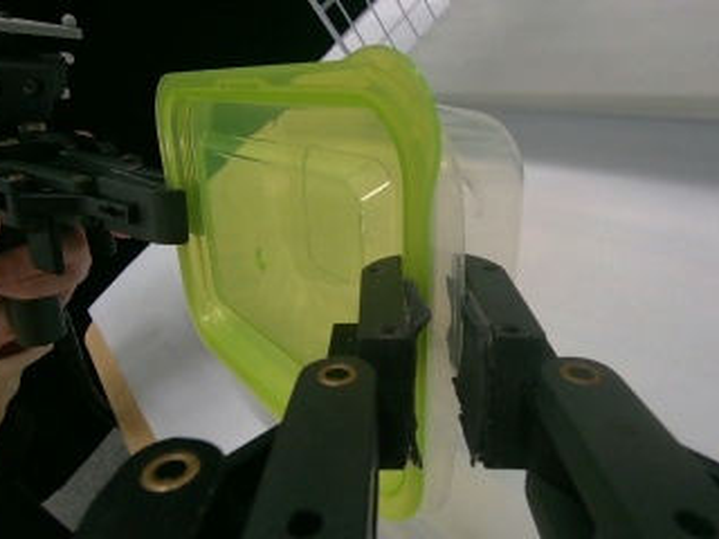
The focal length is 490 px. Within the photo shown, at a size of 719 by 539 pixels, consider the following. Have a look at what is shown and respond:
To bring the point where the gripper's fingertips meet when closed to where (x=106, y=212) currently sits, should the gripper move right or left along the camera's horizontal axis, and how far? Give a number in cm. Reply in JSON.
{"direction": "left", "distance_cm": 12.1}

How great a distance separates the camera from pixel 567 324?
20.8cm

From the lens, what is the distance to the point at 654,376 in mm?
174

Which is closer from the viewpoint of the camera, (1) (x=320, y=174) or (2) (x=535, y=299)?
(1) (x=320, y=174)

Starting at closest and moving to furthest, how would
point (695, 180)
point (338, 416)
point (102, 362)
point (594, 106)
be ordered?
1. point (338, 416)
2. point (695, 180)
3. point (594, 106)
4. point (102, 362)

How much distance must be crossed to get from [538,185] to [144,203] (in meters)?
0.197

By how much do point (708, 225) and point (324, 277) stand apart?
16.0 centimetres

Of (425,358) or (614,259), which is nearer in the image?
(425,358)

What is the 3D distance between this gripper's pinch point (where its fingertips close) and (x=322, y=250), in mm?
70

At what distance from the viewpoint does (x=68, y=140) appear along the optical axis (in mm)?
255

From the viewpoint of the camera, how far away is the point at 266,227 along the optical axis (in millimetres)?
188

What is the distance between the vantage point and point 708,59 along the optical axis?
0.741ft

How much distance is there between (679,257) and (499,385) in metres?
0.165

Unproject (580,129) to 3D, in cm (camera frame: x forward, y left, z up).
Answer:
(26.7, -12.5, 7.9)

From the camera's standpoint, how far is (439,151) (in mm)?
86

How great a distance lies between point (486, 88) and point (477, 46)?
5.7cm

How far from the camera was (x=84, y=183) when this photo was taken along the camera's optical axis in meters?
0.210

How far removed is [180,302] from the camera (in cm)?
41.5

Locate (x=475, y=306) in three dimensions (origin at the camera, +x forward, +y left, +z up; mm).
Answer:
(86, -21, -7)

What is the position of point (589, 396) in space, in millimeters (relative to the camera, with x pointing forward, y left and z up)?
(62, -30, -17)

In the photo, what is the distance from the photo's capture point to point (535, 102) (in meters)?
0.290

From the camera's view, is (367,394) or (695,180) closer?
(367,394)

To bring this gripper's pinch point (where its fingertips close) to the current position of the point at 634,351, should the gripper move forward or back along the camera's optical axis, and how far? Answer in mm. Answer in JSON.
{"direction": "forward", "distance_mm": 72}

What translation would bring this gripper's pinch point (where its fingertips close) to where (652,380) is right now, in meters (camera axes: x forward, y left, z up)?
(0.062, -0.093, -0.033)

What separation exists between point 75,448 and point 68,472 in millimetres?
68

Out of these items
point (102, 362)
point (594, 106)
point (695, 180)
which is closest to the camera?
point (695, 180)

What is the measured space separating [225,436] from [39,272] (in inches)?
5.21
